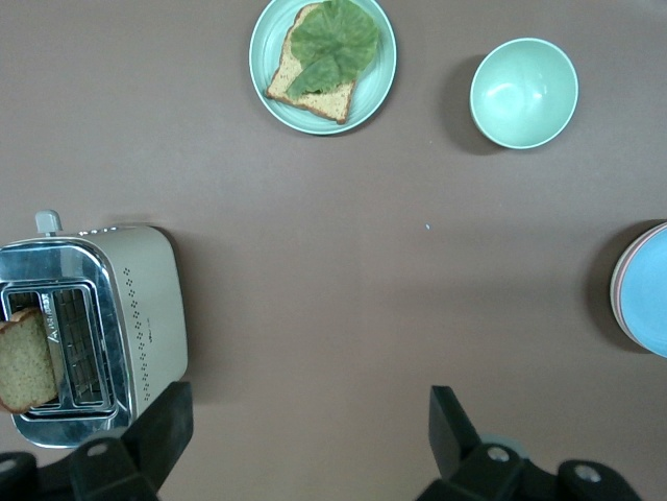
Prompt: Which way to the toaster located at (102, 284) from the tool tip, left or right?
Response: Left.

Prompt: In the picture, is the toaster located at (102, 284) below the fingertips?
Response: No.

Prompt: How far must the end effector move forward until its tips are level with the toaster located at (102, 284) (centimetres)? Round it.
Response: 28 centimetres.

